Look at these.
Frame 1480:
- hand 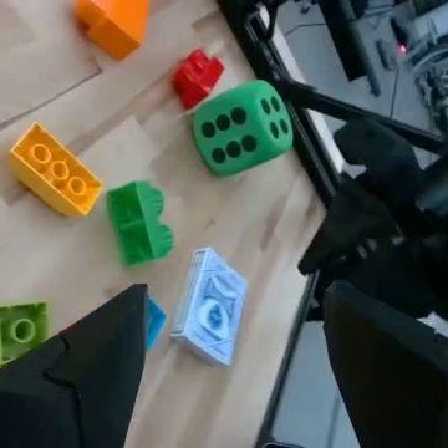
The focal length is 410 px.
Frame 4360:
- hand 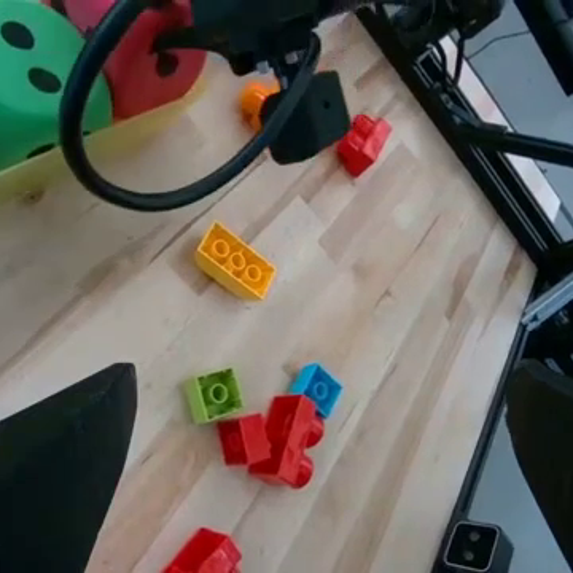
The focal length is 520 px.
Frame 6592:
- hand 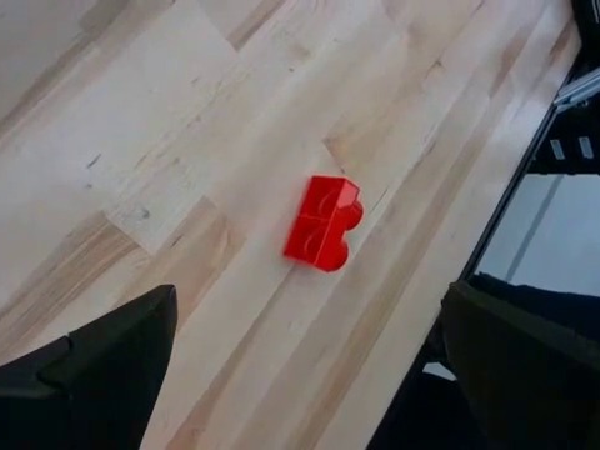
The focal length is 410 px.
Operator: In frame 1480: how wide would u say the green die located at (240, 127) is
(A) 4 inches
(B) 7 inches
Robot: A
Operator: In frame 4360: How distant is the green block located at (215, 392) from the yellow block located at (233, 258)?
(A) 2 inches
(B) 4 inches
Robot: B
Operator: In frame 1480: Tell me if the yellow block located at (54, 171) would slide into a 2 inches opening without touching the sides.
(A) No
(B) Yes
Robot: B
